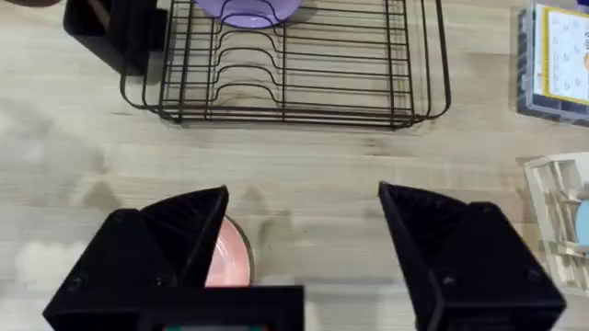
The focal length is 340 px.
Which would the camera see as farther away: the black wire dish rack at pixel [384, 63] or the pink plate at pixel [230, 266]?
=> The black wire dish rack is further away.
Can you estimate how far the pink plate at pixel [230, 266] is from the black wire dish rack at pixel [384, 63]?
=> About 37.7 centimetres apart.
